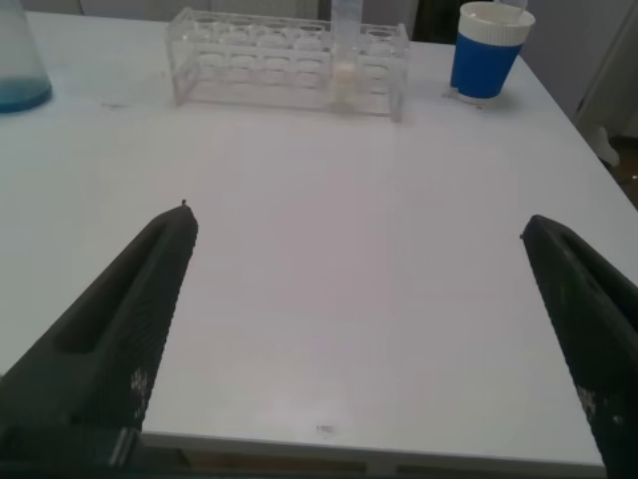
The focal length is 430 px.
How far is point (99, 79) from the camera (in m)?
0.486
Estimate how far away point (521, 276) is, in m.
0.304
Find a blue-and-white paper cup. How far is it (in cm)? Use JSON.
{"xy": [493, 24], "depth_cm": 42.9}
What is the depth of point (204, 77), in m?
0.459
